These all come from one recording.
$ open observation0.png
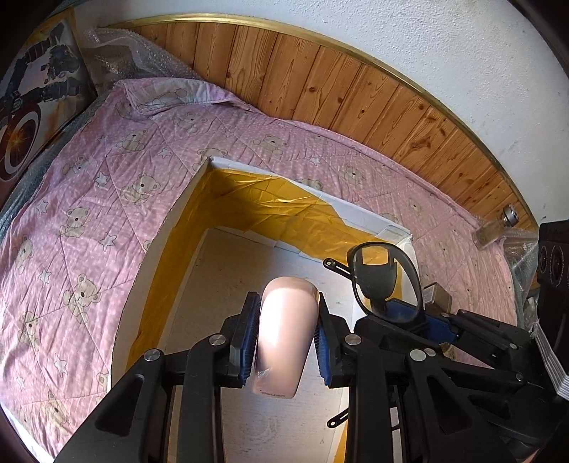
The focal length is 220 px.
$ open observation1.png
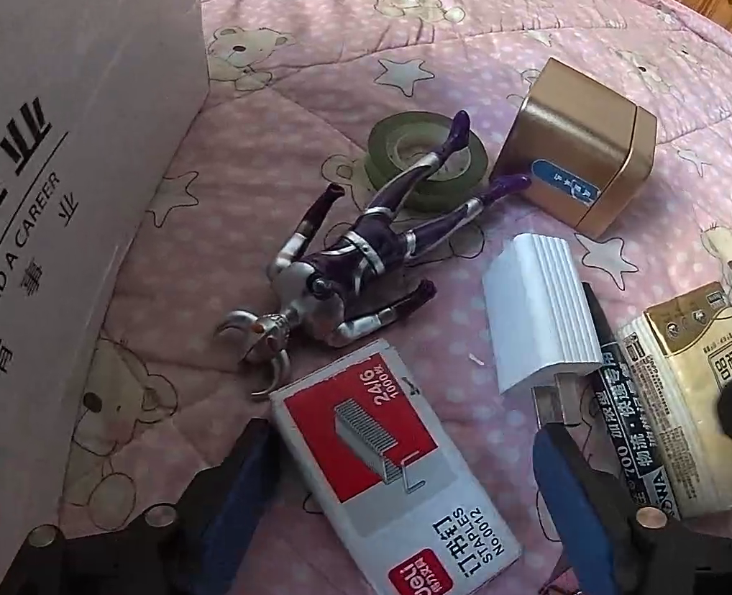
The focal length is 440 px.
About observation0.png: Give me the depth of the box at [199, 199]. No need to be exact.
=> Looks like 193 mm.
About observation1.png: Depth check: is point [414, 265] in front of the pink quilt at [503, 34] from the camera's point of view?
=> yes
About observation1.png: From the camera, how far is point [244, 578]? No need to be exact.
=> 99 mm or so.
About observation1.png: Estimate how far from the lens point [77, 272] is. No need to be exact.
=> Point [77, 272] sits about 107 mm away.
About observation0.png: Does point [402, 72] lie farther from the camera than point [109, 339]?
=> yes
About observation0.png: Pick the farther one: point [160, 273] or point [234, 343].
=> It would be point [160, 273].
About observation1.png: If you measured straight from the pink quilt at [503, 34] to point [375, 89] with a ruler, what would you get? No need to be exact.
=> It comes to 116 mm.
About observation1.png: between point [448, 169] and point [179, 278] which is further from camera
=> Farther: point [448, 169]
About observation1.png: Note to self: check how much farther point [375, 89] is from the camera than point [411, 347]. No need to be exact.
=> Point [375, 89] is 57 mm farther back.
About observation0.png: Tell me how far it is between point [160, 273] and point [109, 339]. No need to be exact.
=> Close to 133 mm.
